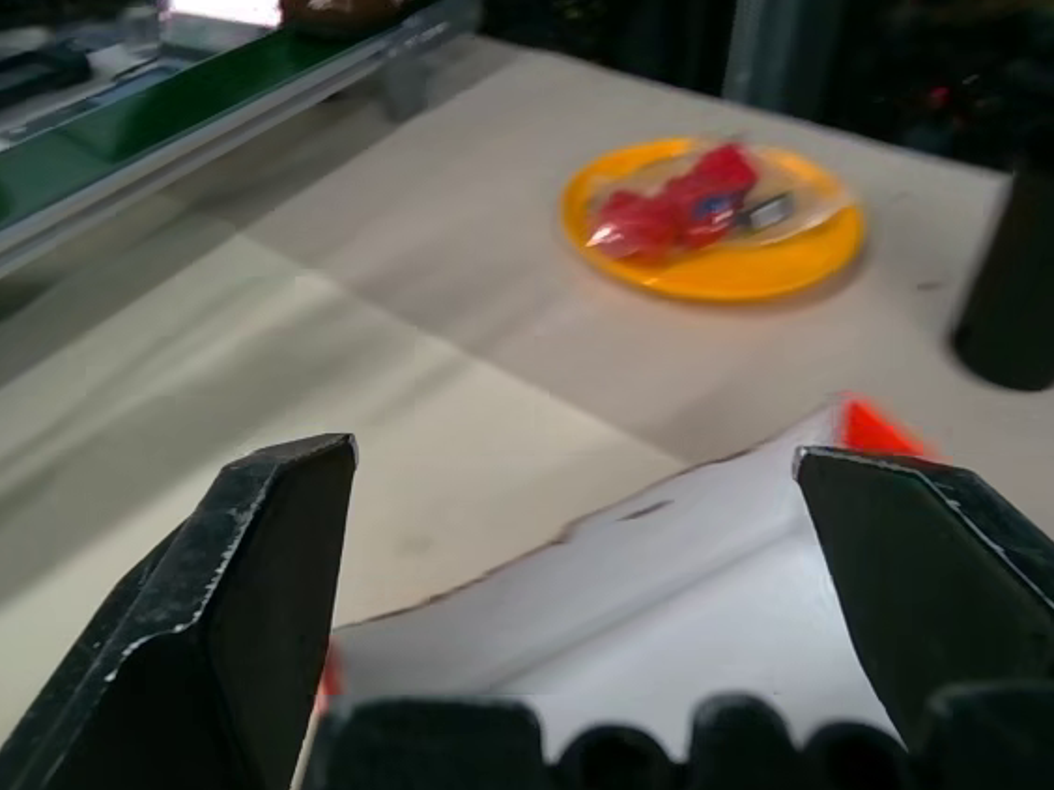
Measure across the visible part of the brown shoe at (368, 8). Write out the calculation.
Physical size ≈ 10.1 cm
Opposite edges: (281, 8), (417, 8)
Apparent size = 417 - 281 = 136 px
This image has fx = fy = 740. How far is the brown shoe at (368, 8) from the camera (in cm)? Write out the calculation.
Depth = focal length * physical size / apparent size = 740 * 10.1 / 136 = 55.0 cm
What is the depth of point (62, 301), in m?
0.46
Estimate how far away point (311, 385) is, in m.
0.40
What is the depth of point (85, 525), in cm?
34.0
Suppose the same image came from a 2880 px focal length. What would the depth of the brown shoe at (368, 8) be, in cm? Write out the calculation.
Depth = focal length * physical size / apparent size = 2880 * 10.1 / 136 = 213.9 cm
